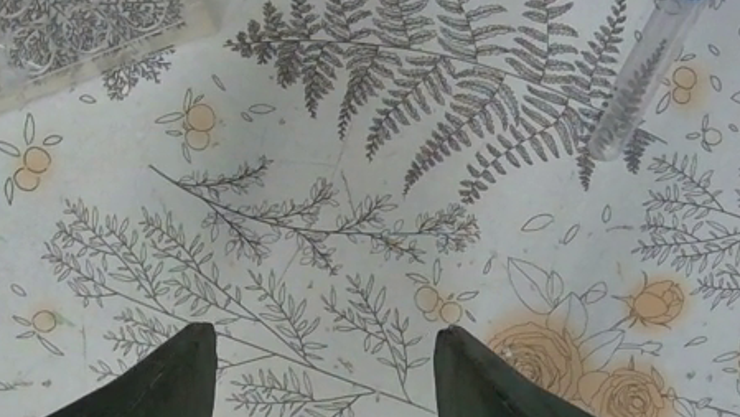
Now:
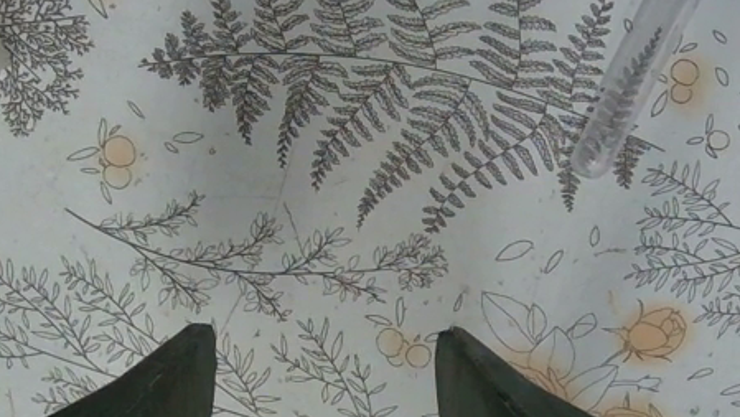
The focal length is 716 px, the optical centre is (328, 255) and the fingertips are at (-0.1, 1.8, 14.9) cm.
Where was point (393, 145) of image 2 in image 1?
[437, 126]
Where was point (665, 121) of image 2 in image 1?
[667, 117]
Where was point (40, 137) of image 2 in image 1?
[133, 102]
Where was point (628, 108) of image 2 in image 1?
[637, 105]
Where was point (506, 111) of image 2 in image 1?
[534, 102]
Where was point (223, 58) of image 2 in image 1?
[296, 43]
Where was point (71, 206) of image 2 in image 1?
[155, 163]
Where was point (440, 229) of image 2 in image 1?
[474, 201]
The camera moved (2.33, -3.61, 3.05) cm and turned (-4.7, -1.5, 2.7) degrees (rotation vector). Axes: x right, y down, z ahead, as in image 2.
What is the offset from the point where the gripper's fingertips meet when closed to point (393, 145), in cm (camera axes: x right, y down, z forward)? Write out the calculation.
Match in image 1: (437, 126)
Lens distortion: small
With the camera's turn undone = (437, 126) rotated by (4.7, 1.5, -2.7) degrees = (451, 58)
Shift in y = 58 - 145 = -87 px
Pixels from centre = 58 - 255 = -197 px
Depth = (focal length * move down - pixels from centre * move ahead) / shift = (716 * (-3.61) - (-197) * 3.05) / (-87) = (-2584.76 - (-600.85)) / (-87) = -1983.91 / (-87) = 22.8 cm
Right of the camera = (x - centre x) * depth / focal length = (393 - 328) * 22.8 / 716 = 2.1 cm
Down from the camera = (y - centre y) * depth / focal length = (145 - 255) * 22.8 / 716 = -3.5 cm
Offset = (right, down, depth) - fingertips = (2.1, -3.5, 22.8) - (-0.1, 1.8, 14.9) = (2.2, -5.3, 7.9) cm
Would the fingertips close on that exact spot? no
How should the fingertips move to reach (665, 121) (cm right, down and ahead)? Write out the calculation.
Match in image 1: (667, 117)
Lens distortion: small
With the camera's turn undone = (667, 117) rotated by (4.7, 1.5, -2.7) degrees = (689, 36)
Shift in y = 36 - 121 = -85 px
Pixels from centre = 36 - 255 = -219 px
Depth = (focal length * move down - pixels from centre * move ahead) / shift = (716 * (-3.61) - (-219) * 3.05) / (-85) = (-2584.76 - (-667.95)) / (-85) = -1916.81 / (-85) = 22.6 cm
Right of the camera = (x - centre x) * depth / focal length = (665 - 328) * 22.6 / 716 = 10.6 cm
Down from the camera = (y - centre y) * depth / focal length = (121 - 255) * 22.6 / 716 = -4.2 cm
Offset = (right, down, depth) - fingertips = (10.6, -4.2, 22.6) - (-0.1, 1.8, 14.9) = (10.7, -6.0, 7.7) cm
Would the fingertips close on that exact spot? no
